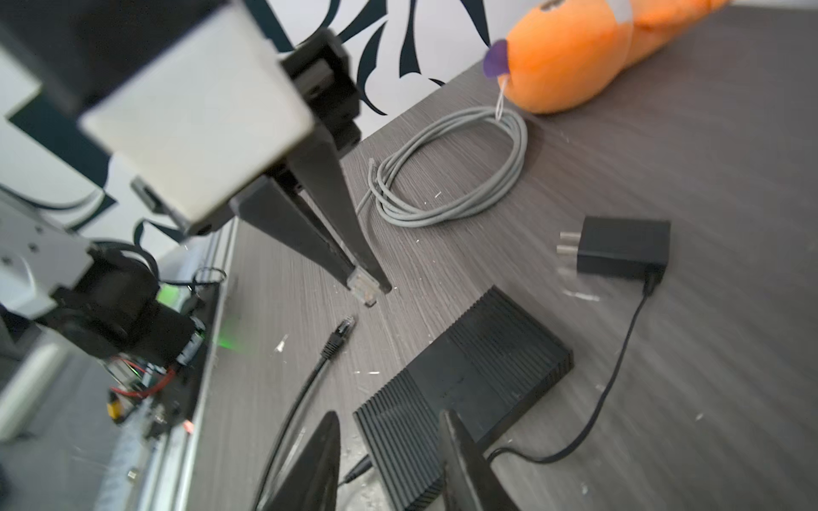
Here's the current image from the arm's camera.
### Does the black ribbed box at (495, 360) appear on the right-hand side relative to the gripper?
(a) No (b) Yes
b

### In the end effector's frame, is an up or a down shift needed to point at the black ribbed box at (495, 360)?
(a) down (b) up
a

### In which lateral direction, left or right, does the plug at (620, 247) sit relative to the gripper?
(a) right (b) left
a

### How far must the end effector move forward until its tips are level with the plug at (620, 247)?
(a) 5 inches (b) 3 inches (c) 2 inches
a

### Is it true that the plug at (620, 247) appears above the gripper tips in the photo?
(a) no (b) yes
b

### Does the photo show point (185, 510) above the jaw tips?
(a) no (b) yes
a

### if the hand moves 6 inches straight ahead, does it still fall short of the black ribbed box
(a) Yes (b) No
b

